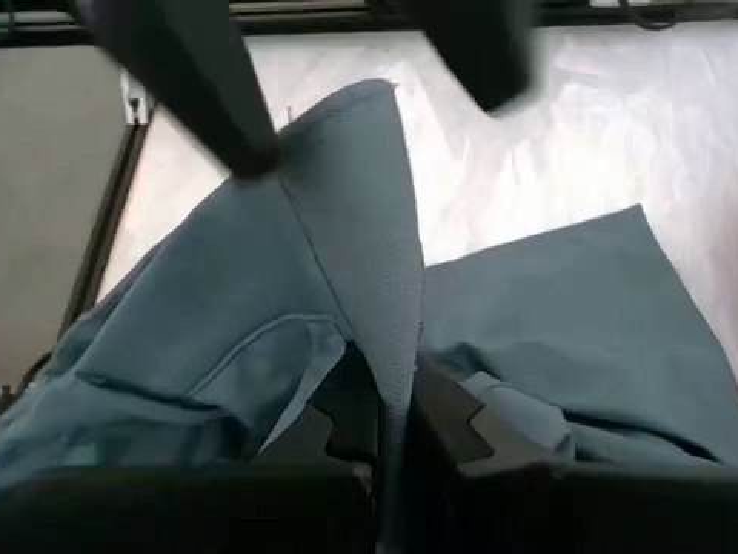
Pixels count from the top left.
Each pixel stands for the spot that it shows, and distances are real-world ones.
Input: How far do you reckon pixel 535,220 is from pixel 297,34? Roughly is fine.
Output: I get 30 centimeters.
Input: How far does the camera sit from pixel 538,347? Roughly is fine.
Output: It's roughly 30 centimeters from the lens.
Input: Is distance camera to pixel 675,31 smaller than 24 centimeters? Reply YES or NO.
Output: NO.
